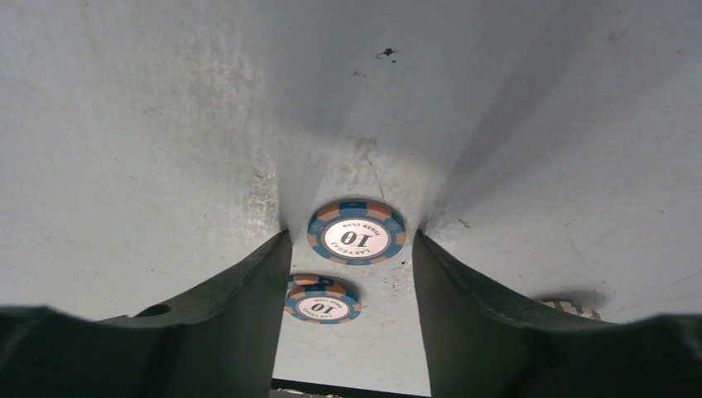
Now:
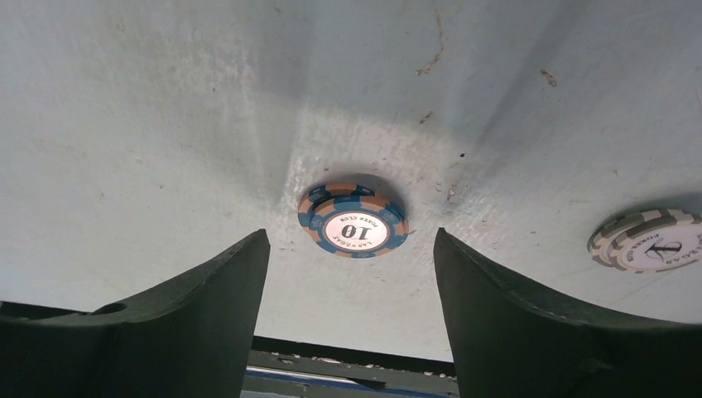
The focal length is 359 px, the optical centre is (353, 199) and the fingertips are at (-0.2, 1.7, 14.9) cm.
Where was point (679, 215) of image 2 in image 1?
[567, 306]
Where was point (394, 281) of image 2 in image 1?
[351, 337]
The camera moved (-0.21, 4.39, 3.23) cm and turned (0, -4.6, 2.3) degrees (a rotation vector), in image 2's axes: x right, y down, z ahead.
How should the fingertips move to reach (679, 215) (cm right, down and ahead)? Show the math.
Match in image 1: (567, 306)
Lens distortion: small
With the camera's turn undone = (567, 306) rotated by (0, 4.6, -2.3) degrees = (613, 302)
Disparity in y = 302 - 215 = 87 px
Pixels from centre = 302 - 199 = 103 px
Depth = (focal length * move down - pixels from centre * move ahead) / disparity = (359 * 4.39 - 103 * 3.23) / 87 = (1576.01 - 332.69) / 87 = 1243.32 / 87 = 14.3 cm
Right of the camera ≈ 13.2 cm
Down from the camera ≈ 0.7 cm
Offset = (right, down, depth) - fingertips = (13.2, 0.7, 14.3) - (-0.2, 1.7, 14.9) = (13.4, -1.0, -0.6) cm
Would closing now pinch that exact spot? no
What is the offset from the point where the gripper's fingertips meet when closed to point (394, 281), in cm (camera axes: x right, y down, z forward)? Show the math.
Match in image 1: (351, 337)
Lens distortion: small
With the camera's turn undone = (351, 337) rotated by (0, 4.6, -2.3) degrees = (385, 337)
Disparity in y = 337 - 281 = 56 px
Pixels from centre = 337 - 199 = 138 px
Depth = (focal length * move down - pixels from centre * move ahead) / disparity = (359 * 4.39 - 138 * 3.23) / 56 = (1576.01 - 445.74) / 56 = 1130.27 / 56 = 20.2 cm
Right of the camera = (x - centre x) * depth / focal length = (394 - 353) * 20.2 / 359 = 2.3 cm
Down from the camera = (y - centre y) * depth / focal length = (281 - 199) * 20.2 / 359 = 4.6 cm
Offset = (right, down, depth) - fingertips = (2.3, 4.6, 20.2) - (-0.2, 1.7, 14.9) = (2.5, 2.9, 5.3) cm
Would closing now pinch that exact spot? no
